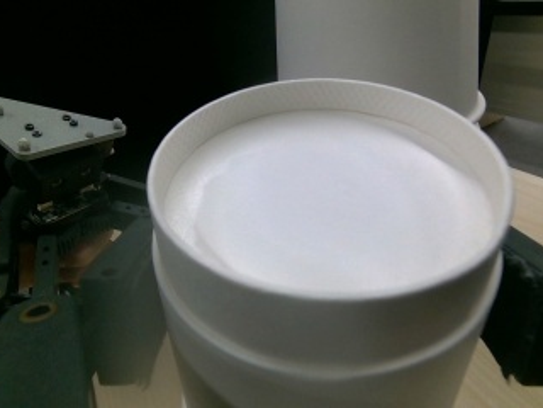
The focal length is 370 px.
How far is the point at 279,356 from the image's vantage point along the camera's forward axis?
0.188ft

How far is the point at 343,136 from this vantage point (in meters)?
0.091

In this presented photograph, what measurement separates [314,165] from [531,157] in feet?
6.822

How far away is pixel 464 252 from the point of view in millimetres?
66

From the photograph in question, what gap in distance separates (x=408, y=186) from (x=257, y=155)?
35 millimetres

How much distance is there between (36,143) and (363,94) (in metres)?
0.183

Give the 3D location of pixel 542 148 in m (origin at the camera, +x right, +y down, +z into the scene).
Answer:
(1.298, -0.265, 1.720)

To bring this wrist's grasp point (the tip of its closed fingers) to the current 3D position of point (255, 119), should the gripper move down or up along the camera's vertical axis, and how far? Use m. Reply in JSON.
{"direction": "up", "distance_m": 0.029}

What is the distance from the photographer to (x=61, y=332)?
2.45 inches

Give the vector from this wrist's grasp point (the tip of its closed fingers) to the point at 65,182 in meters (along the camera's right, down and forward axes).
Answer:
(-0.135, -0.019, 0.111)

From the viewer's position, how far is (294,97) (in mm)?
101

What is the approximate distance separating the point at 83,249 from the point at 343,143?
220 mm

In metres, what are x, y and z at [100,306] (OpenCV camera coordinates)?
(-0.034, 0.020, 0.074)

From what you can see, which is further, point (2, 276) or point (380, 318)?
point (2, 276)

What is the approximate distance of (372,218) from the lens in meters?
0.074

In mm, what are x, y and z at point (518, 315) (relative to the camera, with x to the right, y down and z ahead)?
(52, 24, 76)

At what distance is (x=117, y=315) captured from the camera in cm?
7.4

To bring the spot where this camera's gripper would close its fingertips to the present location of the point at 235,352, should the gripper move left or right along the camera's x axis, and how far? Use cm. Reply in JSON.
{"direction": "left", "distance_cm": 1.8}

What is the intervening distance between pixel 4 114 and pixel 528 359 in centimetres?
25.6

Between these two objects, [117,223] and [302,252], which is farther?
[117,223]

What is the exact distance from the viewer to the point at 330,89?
0.100 m

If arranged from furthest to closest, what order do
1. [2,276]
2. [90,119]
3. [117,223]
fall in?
1. [117,223]
2. [90,119]
3. [2,276]

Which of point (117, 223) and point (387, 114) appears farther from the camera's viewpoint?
point (117, 223)

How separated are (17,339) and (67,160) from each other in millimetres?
180

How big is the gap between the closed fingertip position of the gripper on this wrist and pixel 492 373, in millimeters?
249

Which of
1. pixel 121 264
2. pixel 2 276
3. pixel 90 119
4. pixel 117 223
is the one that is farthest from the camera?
pixel 117 223

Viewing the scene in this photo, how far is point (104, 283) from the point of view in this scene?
73 millimetres
